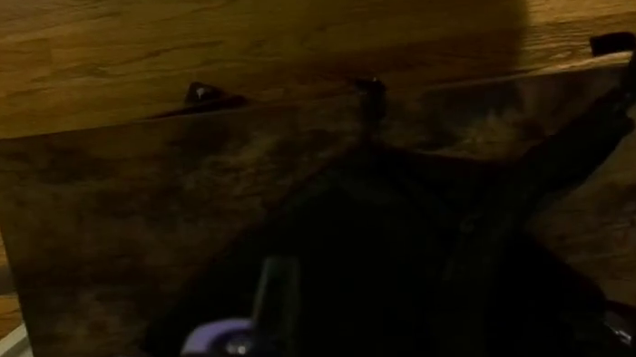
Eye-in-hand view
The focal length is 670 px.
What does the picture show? A dim, blurry view of a dark fabric item with straps lying on a mottled brown mat or board over a wood-grain surface.
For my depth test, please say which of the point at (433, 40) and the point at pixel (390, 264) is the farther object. the point at (433, 40)
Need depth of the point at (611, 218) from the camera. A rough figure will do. 54 centimetres
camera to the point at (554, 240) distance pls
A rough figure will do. 55 centimetres
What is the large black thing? A dark fabric item with straps
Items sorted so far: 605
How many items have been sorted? 605 items
